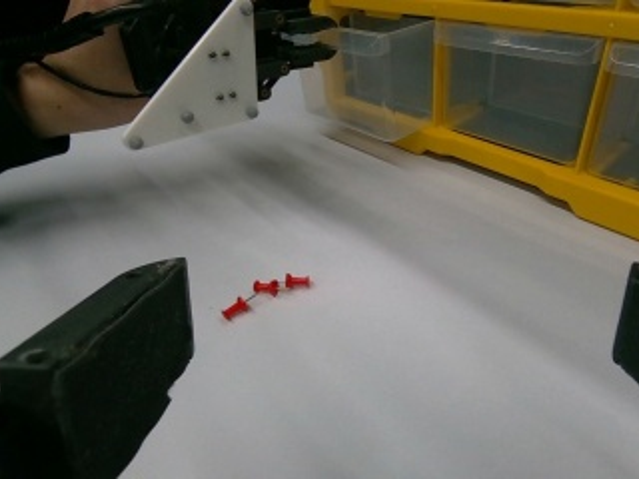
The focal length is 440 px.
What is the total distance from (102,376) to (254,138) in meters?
0.400

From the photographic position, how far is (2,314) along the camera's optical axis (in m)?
0.276

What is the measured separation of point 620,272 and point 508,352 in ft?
0.290

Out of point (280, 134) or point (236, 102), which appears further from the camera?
point (280, 134)

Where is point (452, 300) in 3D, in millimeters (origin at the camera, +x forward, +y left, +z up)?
(228, -72, -33)

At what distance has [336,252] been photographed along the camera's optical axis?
276mm

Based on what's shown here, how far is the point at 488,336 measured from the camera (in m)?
0.205

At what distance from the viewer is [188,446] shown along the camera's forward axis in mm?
186

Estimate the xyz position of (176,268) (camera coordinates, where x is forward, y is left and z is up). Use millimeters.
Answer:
(82, 26, -5)

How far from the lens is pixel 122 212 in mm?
356

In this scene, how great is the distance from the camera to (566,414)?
6.63 inches

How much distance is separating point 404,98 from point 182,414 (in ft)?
0.841

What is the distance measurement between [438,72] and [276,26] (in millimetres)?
124

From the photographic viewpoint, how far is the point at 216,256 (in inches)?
11.47

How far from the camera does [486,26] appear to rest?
272 millimetres

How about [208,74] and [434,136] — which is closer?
[208,74]

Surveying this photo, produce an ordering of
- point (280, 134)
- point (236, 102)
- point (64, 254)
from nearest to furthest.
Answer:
1. point (236, 102)
2. point (64, 254)
3. point (280, 134)

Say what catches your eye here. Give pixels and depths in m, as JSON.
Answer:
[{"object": "organizer", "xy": [636, 214], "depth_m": 0.236}, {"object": "pushpins", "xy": [262, 290], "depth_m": 0.256}]
